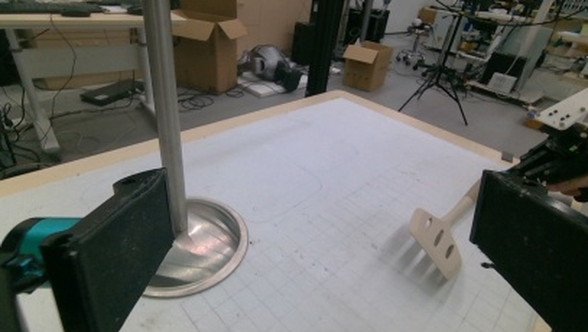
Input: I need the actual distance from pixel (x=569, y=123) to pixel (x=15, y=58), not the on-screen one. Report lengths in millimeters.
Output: 2064 mm
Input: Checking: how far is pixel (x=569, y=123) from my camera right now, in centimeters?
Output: 41.7 cm
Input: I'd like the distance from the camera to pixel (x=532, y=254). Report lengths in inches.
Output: 2.8 in
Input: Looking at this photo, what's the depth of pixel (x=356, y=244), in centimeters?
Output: 37.7 cm
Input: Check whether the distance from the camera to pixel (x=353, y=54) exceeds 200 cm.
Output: Yep
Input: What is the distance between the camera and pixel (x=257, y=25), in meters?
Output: 2.994 m
